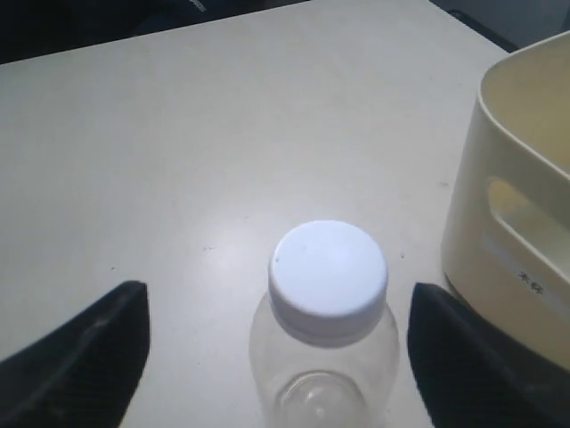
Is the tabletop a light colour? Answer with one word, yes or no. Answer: Yes
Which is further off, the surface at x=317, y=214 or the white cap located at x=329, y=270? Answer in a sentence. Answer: The farther one is the surface at x=317, y=214.
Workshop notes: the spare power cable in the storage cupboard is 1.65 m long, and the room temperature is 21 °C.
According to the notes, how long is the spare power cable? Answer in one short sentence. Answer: The spare power cable is 1.65 m long.
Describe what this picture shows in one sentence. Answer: A clear bottle with a white lid stands on a pale table between two dark, blurry gripper fingers, with part of a cream-coloured container at the right.
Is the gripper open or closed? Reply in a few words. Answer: It is open.
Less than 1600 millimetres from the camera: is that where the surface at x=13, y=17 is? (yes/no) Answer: yes
